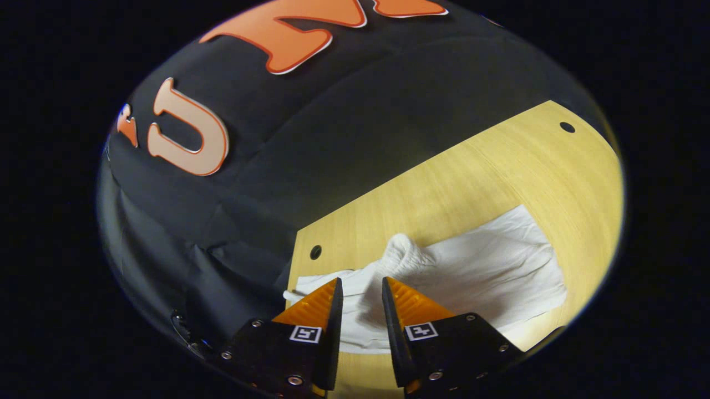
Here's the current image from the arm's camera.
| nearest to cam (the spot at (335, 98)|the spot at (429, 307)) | The spot at (429, 307). |
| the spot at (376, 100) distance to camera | 248 mm. |
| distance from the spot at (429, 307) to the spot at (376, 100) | 314 mm. |
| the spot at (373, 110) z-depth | 265 mm. |
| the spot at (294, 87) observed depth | 208 mm. |
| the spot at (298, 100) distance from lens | 231 mm. |
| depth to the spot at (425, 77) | 207 mm. |
